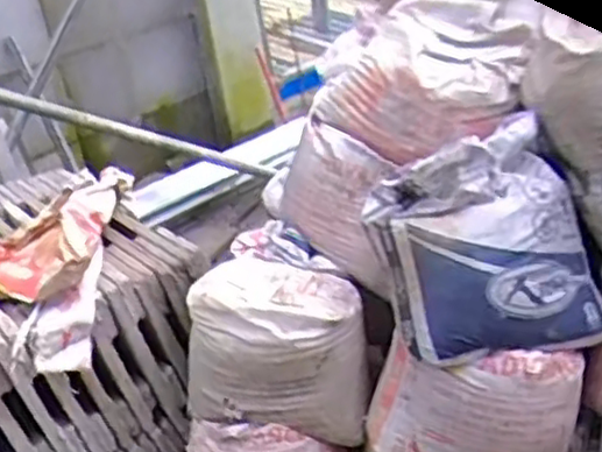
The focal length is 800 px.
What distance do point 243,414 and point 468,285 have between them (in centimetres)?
45.8

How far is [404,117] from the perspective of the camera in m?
1.44

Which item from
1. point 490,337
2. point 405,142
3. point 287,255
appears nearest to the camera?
point 490,337

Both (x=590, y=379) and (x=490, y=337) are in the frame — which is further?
(x=590, y=379)

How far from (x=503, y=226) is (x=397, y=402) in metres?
0.35

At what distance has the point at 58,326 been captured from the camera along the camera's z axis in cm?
141.0

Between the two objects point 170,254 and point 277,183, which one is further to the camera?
point 277,183

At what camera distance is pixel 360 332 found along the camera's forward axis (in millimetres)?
1416

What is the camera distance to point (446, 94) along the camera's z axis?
1.43m

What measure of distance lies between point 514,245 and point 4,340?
87.4 cm

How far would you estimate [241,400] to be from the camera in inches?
55.67

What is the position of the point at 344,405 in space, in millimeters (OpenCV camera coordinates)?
(76, 320, 1431)

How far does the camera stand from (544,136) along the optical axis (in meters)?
1.39

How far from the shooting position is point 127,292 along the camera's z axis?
4.912ft

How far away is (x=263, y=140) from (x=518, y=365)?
1.80 metres

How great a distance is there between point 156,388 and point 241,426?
0.26 m

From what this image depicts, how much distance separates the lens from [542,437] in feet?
4.43

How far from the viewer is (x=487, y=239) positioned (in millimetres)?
1324

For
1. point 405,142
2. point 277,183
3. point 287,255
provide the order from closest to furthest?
point 405,142
point 287,255
point 277,183

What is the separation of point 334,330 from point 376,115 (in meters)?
0.41

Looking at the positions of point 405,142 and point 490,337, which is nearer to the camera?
point 490,337

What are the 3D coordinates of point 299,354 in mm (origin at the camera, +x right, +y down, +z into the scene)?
(-2, 220, 1374)

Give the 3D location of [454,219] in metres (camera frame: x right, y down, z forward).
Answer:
(0.252, -0.011, 1.327)
